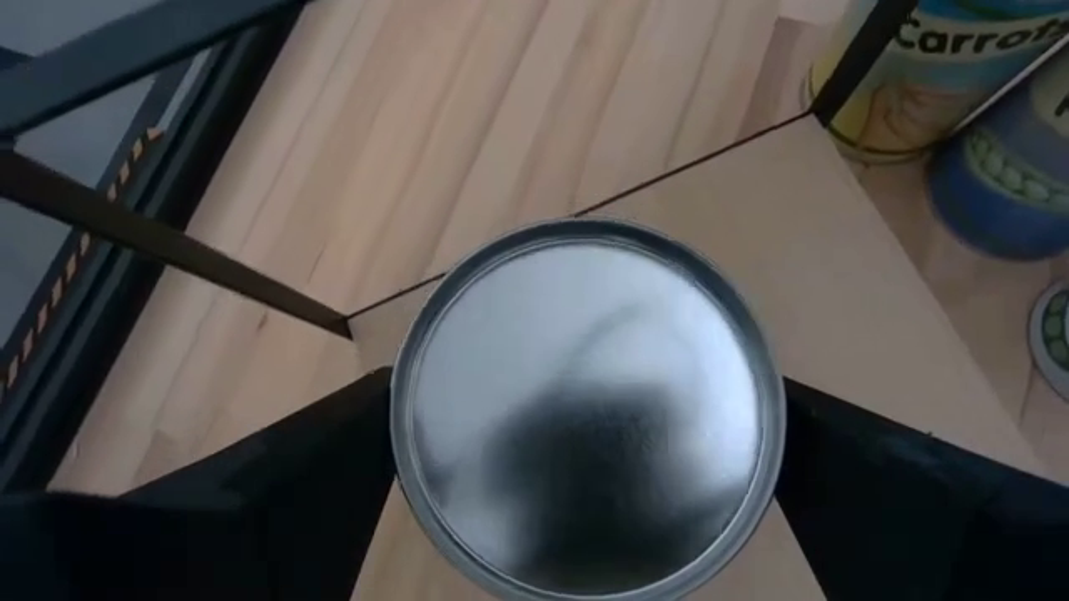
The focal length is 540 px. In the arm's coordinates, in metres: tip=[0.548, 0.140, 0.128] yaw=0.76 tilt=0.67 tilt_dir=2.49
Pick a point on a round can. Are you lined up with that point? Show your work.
Round can: at (588, 419)
Where the gripper would land if lowered straight down: (588, 400)
Offset right in the picture: about 0.001 m
Offset up in the picture: about -0.006 m
Picture right, in the arm's axes = (cos(yaw), sin(yaw)) = (cos(0.76), sin(0.76)) = (0.725, 0.689)
Picture up, in the arm's axes = (-sin(yaw), cos(yaw)) = (-0.689, 0.725)
Move = offset right * picture right + offset up * picture up = 0.001 * (0.725, 0.689) + (-0.006) * (-0.689, 0.725) = (0.005, -0.004) m
New position = tip + move = (0.548, 0.140) + (0.005, -0.004) = (0.553, 0.136) m
Distance to move = sqrt(0.005^2 + (-0.004)^2) = 0.006 m
Lined up (within 0.02 m)? 0.006 < 0.02, so yes
